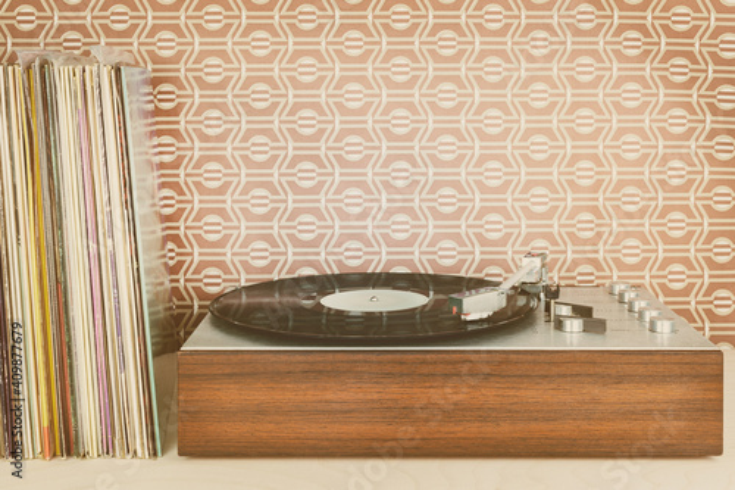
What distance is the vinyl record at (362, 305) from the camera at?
37.3 inches.

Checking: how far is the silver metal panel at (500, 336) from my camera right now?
33.2 inches.

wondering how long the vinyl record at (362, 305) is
11.8 inches.

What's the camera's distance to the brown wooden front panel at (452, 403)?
31.6 inches.

